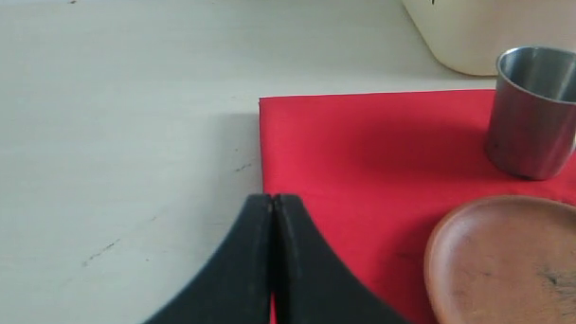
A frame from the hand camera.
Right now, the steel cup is 262 millimeters from the gripper tips.
